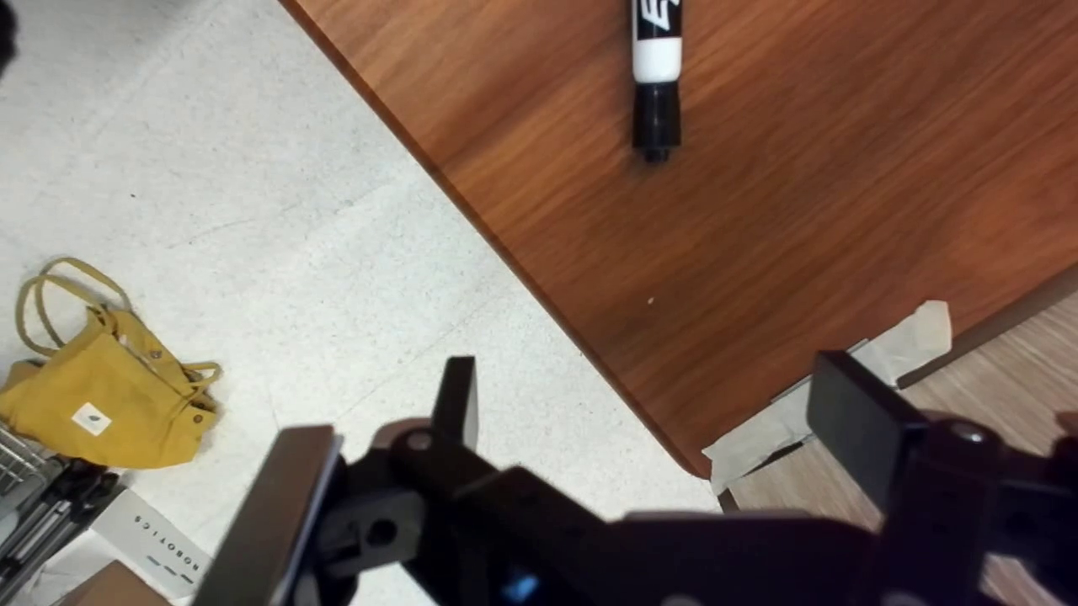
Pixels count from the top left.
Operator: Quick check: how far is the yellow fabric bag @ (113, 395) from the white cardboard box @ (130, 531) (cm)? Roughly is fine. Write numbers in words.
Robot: Thirty centimetres
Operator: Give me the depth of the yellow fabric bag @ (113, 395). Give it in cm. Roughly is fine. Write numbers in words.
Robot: One hundred five centimetres
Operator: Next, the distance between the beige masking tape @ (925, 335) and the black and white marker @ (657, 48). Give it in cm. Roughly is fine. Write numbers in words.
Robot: Sixteen centimetres
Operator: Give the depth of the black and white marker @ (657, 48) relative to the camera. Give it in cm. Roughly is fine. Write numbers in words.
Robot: Twenty-one centimetres
